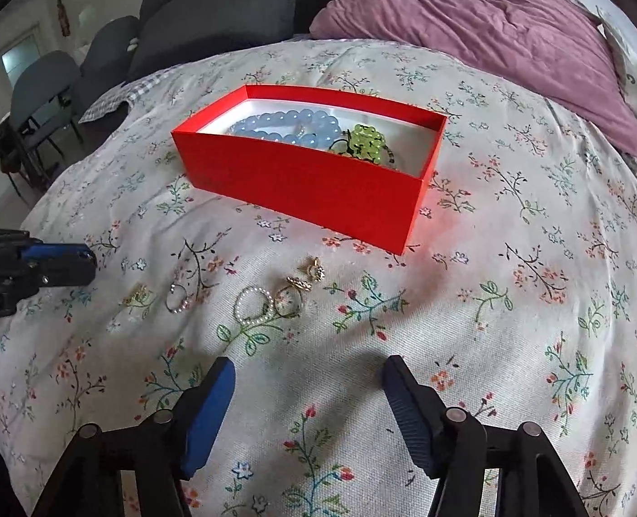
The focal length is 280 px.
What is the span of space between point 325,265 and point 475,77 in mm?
367

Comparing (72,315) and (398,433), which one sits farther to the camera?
(72,315)

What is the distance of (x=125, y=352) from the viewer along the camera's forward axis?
0.415 ft

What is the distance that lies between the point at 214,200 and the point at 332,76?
0.243 metres

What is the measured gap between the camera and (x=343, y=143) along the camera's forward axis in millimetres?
173

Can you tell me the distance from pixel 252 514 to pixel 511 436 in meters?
0.105

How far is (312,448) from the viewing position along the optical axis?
0.096 metres

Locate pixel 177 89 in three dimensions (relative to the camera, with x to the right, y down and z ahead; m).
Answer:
(-0.287, -0.364, 0.451)

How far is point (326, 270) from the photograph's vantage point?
0.152 metres

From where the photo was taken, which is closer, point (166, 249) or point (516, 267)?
point (516, 267)

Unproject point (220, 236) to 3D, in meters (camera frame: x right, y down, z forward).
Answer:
(-0.062, -0.015, 0.169)

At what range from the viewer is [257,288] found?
14.7 cm

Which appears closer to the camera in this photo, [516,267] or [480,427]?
[480,427]

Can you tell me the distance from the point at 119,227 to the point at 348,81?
300 millimetres

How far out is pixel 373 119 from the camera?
0.186m

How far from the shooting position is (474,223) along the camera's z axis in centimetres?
16.9

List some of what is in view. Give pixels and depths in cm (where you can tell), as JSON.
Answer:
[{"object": "pearl ring", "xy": [256, 307]}, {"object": "red box", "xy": [308, 184], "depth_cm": 15.4}, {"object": "floral bedspread", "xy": [512, 333], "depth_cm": 11.5}, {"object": "gold earring", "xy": [315, 267], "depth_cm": 15.2}, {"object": "thin beaded ring", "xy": [177, 299]}, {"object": "purple pillow", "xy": [489, 39]}]

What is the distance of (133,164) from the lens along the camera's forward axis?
25.7cm
